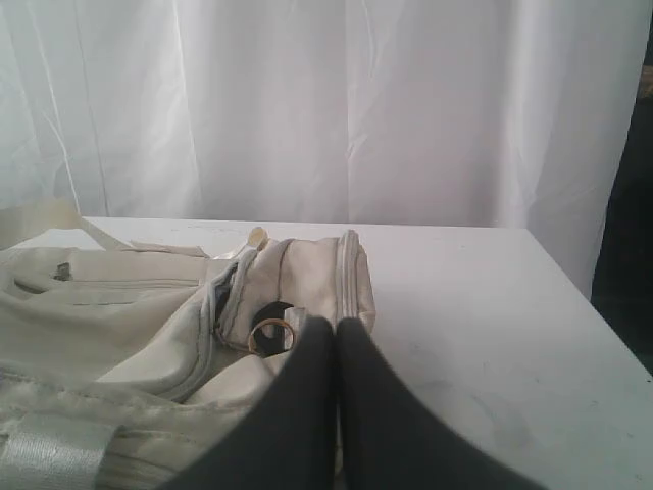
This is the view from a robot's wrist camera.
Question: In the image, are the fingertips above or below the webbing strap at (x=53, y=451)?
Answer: above

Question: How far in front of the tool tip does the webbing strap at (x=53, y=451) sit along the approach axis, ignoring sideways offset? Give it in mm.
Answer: 66mm

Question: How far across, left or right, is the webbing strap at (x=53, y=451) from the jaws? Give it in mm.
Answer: 114mm to the left

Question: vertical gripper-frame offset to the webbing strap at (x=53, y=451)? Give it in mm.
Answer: 90mm down

